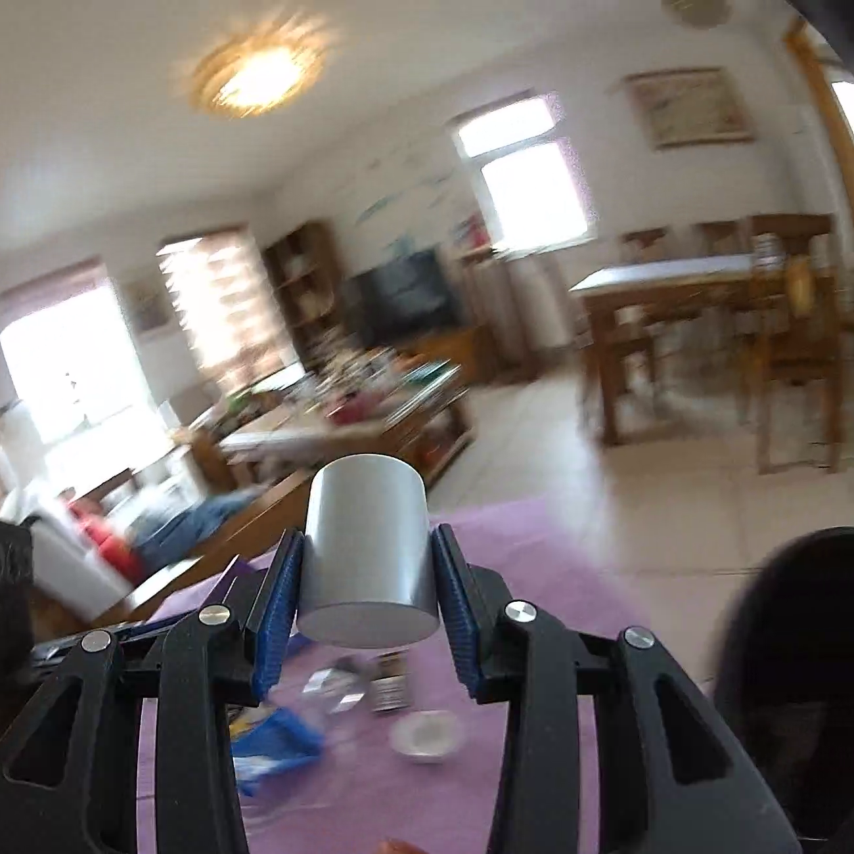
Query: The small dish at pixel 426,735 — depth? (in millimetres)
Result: It's 222 mm away.
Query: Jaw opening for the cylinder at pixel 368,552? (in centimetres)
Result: It's about 3.4 cm across.
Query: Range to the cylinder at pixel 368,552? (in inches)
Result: It's about 4.0 in away.
